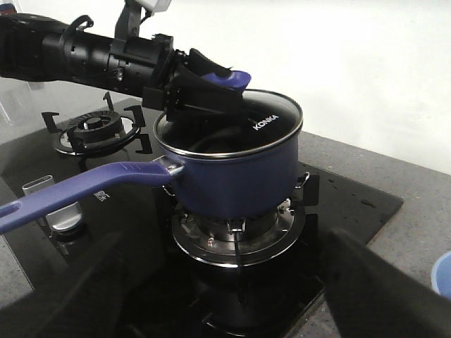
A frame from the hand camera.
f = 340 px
is it lined up with the pot at pixel (229, 169) within 3 cm or not
Reply YES or NO.
NO
Estimate how much forward motion is left before the fingertips draw level with the long blue handle at pixel (35, 205). Measure in cm.
Still 14.2 cm.
If the end effector travels 30 cm straight along where it's pointed, does it stop short of the pot at pixel (229, 169)? Reply YES or NO.
NO
